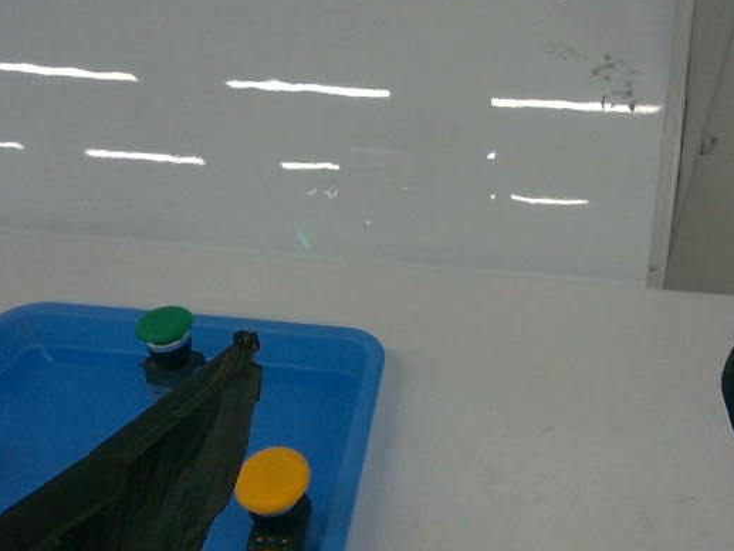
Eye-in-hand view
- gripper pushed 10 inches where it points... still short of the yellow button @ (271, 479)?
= No
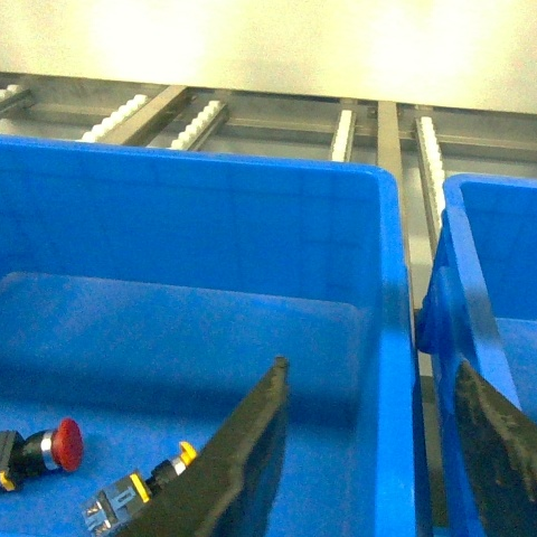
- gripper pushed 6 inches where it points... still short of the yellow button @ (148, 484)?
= No
